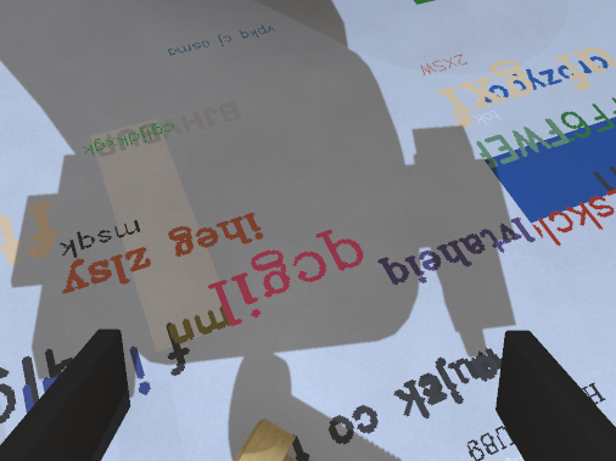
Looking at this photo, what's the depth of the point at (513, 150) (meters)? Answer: Approximately 0.162 m
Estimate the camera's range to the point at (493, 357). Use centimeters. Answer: Approximately 12.6 cm
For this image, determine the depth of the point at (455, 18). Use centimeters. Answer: Approximately 19.2 cm
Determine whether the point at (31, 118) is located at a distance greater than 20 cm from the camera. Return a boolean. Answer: False
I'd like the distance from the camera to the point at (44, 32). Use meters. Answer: Approximately 0.170 m
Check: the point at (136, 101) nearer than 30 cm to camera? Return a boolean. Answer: True
